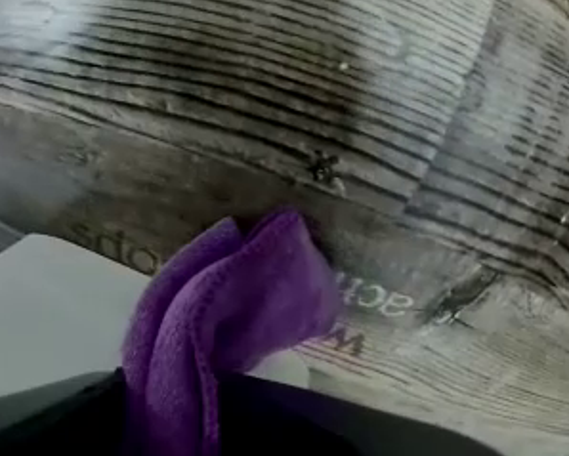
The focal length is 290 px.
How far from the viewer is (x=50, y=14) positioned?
8.1 centimetres

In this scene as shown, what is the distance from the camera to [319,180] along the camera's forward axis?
118mm

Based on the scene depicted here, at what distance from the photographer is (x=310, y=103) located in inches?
4.08

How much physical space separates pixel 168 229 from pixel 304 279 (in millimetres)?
70

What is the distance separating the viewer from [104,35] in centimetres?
8.9

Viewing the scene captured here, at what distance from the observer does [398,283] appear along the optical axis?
0.140 m

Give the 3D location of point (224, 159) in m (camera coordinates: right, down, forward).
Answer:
(-0.023, -0.028, 0.116)

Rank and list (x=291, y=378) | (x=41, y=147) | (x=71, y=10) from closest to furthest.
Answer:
(x=71, y=10), (x=41, y=147), (x=291, y=378)

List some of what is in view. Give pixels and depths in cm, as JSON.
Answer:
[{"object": "purple cloth", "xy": [199, 369], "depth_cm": 8.2}]

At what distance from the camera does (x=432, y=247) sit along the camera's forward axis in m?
0.129

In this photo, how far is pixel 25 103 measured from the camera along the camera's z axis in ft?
0.337

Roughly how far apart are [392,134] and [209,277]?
0.273 feet

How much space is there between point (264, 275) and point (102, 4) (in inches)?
5.01

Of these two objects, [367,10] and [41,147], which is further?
[41,147]

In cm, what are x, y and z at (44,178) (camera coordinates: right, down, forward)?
(-13.4, -3.1, 12.6)

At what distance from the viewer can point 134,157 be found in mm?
118

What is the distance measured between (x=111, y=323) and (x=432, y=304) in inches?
6.37

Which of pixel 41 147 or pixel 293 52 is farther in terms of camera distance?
pixel 41 147
